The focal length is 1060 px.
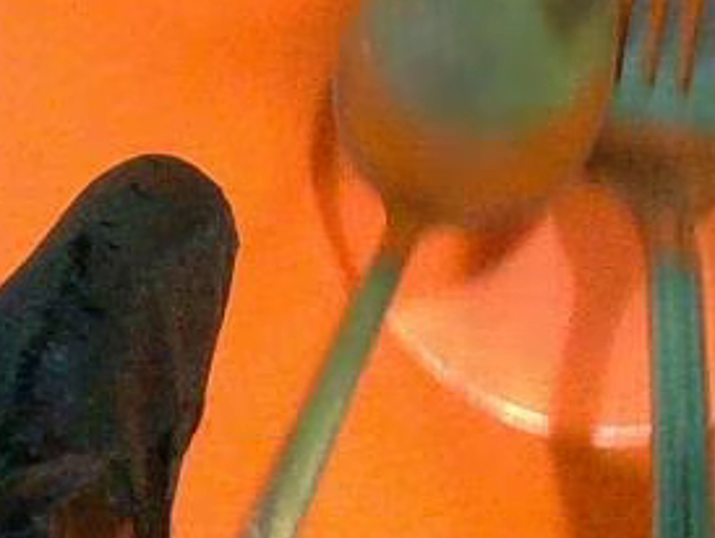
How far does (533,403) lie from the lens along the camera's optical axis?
153 millimetres

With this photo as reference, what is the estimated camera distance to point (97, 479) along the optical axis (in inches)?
2.73

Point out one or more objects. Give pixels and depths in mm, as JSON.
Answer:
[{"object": "metal spoon", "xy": [457, 77], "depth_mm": 139}, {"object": "metal fork", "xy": [666, 77], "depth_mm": 159}]

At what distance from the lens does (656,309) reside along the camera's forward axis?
15.1 centimetres

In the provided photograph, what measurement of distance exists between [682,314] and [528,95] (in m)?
0.039

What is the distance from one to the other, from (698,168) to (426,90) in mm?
47

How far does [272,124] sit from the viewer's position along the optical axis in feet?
0.488

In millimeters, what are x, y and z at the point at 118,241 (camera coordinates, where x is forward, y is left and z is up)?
(81, 17, 2)

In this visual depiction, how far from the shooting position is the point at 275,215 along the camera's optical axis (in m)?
0.146

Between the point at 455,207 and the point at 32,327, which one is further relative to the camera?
the point at 455,207

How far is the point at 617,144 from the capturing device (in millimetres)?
158

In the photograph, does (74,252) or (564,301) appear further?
(564,301)

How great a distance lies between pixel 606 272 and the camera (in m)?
0.157

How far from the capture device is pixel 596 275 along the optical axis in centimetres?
15.7

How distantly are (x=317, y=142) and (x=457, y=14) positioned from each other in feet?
0.091

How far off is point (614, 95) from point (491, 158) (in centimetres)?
2.8

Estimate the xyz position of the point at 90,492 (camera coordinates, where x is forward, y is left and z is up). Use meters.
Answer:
(0.069, 0.016, -0.013)
